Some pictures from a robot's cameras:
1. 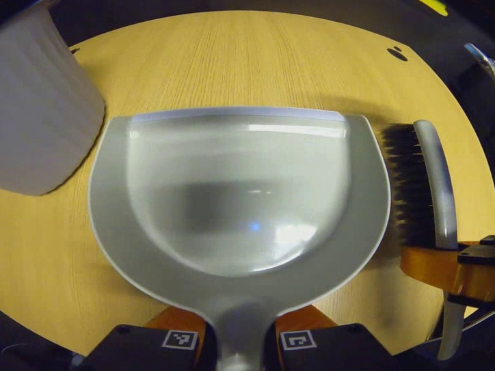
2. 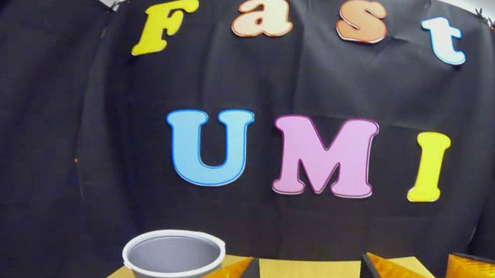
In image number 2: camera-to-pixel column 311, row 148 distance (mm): 603
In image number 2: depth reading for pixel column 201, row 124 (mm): 668
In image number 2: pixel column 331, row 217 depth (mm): 596
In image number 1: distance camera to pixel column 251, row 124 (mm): 147
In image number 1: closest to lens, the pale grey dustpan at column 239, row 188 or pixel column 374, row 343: pixel column 374, row 343
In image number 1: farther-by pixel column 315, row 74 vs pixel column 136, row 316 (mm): 63
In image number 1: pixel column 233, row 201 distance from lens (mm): 143
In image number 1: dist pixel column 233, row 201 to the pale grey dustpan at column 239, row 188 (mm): 11
